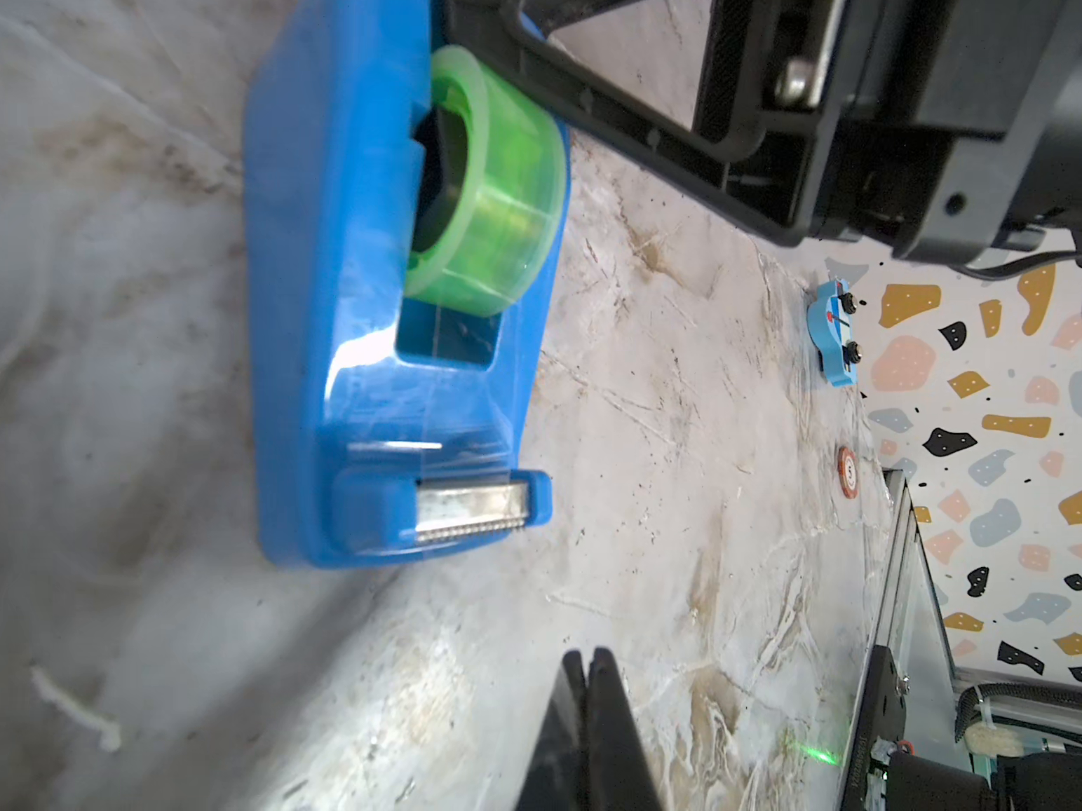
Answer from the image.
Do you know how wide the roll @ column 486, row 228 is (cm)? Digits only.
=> 2.4
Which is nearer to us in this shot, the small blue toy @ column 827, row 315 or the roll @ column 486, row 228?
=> roll
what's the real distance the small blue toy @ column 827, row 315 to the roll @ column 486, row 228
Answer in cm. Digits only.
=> 33.8
